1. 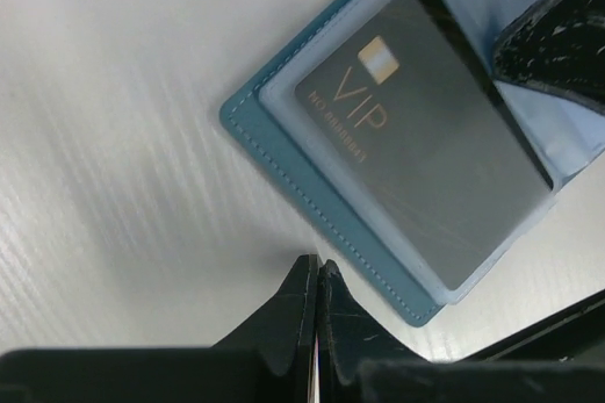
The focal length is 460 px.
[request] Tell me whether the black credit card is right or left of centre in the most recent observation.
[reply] right
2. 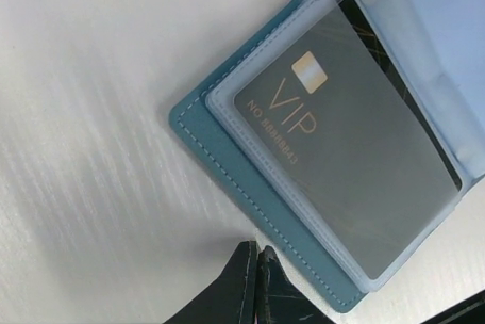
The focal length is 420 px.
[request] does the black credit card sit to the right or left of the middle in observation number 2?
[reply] right
